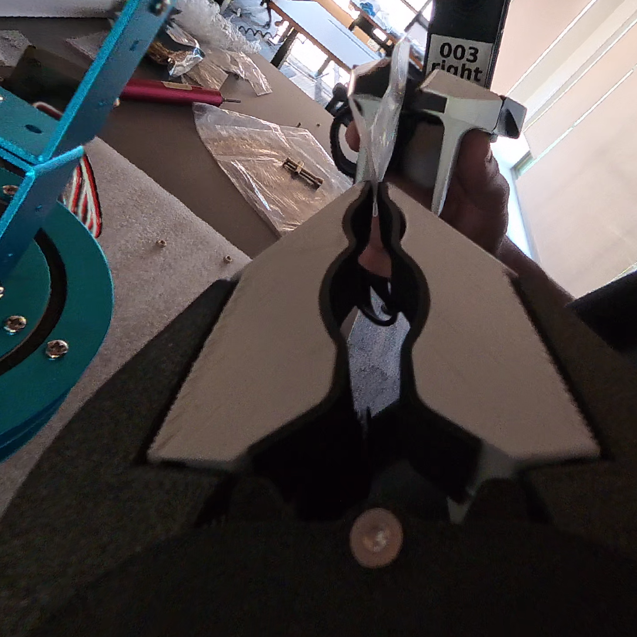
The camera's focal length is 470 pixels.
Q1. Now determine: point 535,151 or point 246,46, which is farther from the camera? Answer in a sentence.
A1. Of the two, point 535,151 and point 246,46, the farther is point 535,151.

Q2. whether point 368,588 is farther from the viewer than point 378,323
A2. No.

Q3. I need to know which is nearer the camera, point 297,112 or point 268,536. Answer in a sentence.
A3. When point 297,112 and point 268,536 are compared by distance to the camera, the closer is point 268,536.

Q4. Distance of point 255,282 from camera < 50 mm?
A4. No.

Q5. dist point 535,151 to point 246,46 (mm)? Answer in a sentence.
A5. The real-world distance between point 535,151 and point 246,46 is approximately 4574 mm.

